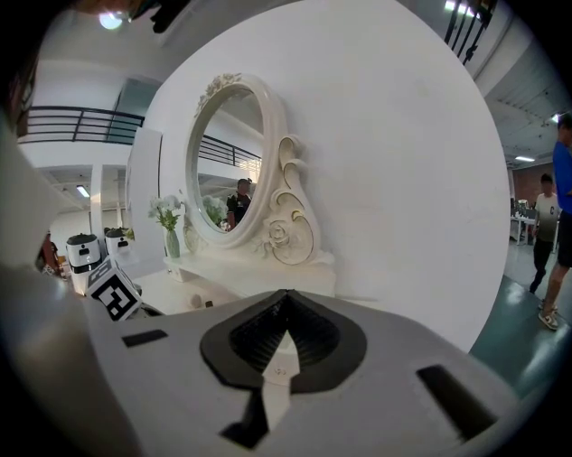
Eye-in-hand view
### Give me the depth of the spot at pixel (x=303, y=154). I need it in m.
0.32 m.

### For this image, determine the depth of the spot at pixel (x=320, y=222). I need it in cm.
33 cm.

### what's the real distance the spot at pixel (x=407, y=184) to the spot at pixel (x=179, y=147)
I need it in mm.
938 mm.

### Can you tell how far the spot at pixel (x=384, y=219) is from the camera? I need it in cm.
26 cm.

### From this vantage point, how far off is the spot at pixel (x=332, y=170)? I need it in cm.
30 cm.

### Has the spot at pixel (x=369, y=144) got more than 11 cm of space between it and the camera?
Yes.

